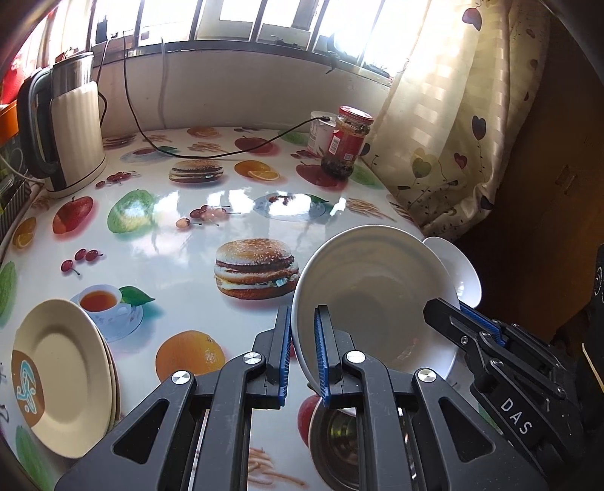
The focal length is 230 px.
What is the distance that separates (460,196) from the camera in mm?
527

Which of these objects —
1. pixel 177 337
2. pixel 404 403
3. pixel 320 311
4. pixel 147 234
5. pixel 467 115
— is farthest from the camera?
pixel 467 115

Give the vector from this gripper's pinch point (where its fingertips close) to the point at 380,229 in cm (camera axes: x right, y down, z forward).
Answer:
(5.0, -4.9, 0.8)

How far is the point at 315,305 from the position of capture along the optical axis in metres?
0.13

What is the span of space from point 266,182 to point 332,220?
123 mm

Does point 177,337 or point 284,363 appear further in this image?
point 177,337

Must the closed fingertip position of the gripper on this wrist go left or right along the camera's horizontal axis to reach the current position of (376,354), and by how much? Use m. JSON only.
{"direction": "right", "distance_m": 0.052}

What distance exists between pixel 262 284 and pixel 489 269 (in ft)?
3.21

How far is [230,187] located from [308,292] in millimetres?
263

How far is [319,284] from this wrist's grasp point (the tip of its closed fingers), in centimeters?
2.0

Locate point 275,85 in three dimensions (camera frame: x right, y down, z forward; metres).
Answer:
(-0.058, -0.399, 0.445)

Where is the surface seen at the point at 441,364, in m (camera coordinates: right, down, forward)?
(0.088, 0.069, 0.112)

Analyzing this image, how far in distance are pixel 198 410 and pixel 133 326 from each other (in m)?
0.17

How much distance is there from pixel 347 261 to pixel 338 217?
0.21 m

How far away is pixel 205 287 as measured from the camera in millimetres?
219

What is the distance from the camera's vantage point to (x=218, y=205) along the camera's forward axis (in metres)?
0.30

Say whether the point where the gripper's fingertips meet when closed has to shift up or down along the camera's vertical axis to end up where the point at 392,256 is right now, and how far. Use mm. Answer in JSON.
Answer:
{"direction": "up", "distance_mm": 32}

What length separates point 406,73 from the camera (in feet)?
1.28

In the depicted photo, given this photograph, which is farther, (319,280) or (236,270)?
(236,270)

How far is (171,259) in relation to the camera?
228mm

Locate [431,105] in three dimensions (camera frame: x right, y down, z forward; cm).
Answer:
(30.1, -33.8, 38.8)

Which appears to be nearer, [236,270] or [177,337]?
[177,337]

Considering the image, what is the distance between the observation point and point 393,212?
40.0 cm

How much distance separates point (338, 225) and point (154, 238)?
0.823 ft

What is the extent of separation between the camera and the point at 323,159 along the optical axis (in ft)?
1.40

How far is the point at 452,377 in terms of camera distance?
20.9cm

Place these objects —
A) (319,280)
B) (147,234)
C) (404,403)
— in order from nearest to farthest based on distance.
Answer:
(404,403), (319,280), (147,234)
